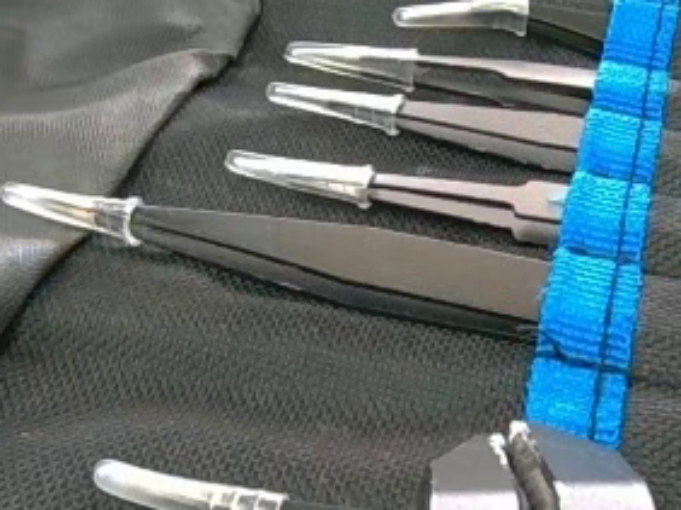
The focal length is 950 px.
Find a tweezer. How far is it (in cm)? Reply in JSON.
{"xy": [525, 209], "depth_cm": 15.4}
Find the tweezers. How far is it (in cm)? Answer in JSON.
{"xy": [416, 279], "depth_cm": 13.9}
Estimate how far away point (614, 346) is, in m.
0.13
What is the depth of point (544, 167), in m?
0.17
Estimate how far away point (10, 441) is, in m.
0.13
